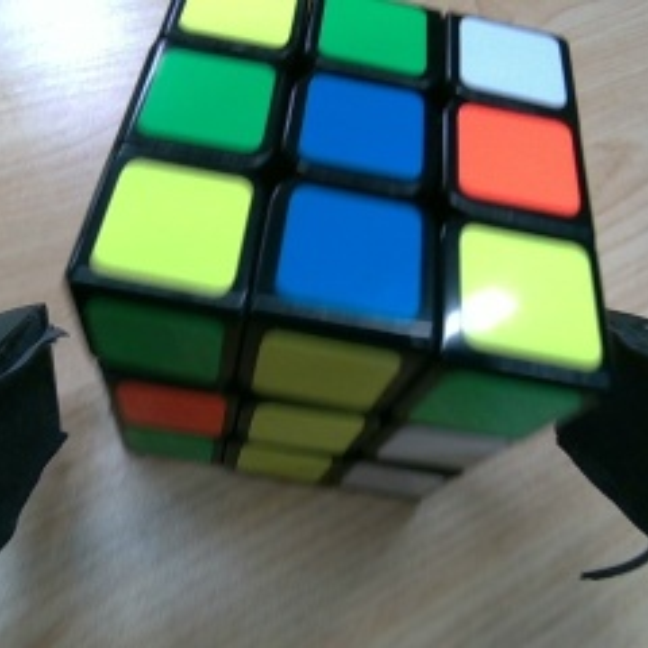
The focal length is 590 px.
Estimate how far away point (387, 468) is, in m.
0.092
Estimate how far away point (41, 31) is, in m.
0.158
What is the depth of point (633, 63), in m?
0.177
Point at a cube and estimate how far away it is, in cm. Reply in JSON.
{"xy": [338, 244], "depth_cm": 5.8}
